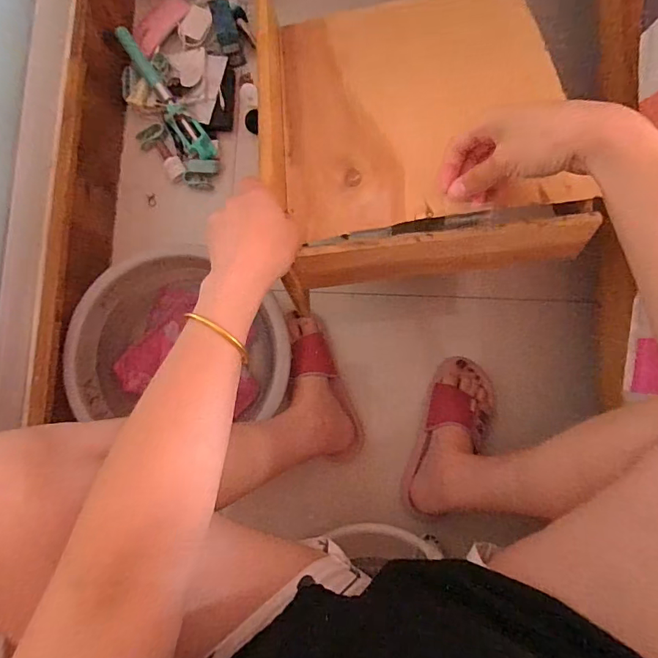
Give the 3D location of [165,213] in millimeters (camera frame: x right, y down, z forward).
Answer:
(-333, -236, 906)

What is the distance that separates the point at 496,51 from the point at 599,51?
0.762 feet

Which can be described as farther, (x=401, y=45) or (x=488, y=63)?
(x=401, y=45)

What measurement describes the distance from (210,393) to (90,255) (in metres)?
0.49

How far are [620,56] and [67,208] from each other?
75.2 centimetres

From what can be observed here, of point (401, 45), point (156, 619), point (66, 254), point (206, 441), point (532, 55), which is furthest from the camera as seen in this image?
point (66, 254)

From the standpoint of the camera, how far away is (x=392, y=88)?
0.49 m

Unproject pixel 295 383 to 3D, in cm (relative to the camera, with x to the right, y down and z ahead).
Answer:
(-5.0, 7.9, 65.0)

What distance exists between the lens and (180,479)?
29.8 cm

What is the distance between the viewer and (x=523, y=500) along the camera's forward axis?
1.461 ft

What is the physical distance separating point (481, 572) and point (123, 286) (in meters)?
0.59

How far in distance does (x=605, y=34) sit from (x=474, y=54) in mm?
247

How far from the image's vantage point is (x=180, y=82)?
746 mm

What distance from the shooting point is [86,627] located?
0.786 ft

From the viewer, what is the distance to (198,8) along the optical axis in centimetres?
77.8

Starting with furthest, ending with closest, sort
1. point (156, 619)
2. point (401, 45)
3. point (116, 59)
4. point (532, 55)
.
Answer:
point (116, 59)
point (401, 45)
point (532, 55)
point (156, 619)

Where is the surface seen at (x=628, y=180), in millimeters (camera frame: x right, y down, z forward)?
(189, -94, 283)

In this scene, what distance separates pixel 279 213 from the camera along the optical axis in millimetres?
376

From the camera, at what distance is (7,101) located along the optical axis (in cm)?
55.4

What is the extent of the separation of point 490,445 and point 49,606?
1.899 ft

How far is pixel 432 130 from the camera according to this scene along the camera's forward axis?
44.8 centimetres

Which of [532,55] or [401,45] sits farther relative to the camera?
[401,45]
